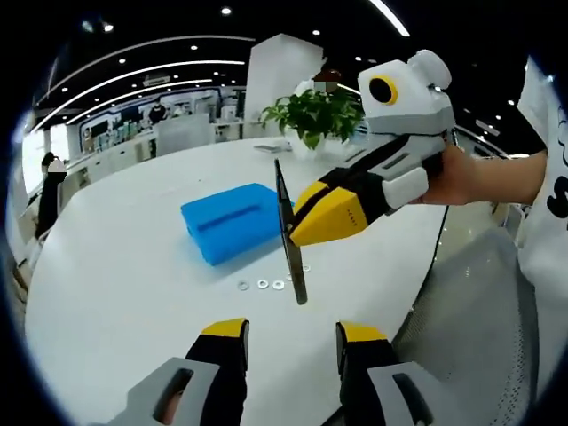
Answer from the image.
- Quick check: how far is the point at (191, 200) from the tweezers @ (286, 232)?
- Around 0.385 meters
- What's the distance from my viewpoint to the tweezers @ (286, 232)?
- Around 0.124 meters
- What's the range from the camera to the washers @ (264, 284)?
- Around 0.244 meters
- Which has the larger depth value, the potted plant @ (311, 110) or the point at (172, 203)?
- The potted plant @ (311, 110)
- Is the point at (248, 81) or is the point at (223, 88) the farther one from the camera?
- The point at (223, 88)
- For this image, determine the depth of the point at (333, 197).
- Around 0.113 meters
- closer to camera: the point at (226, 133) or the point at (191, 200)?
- The point at (191, 200)
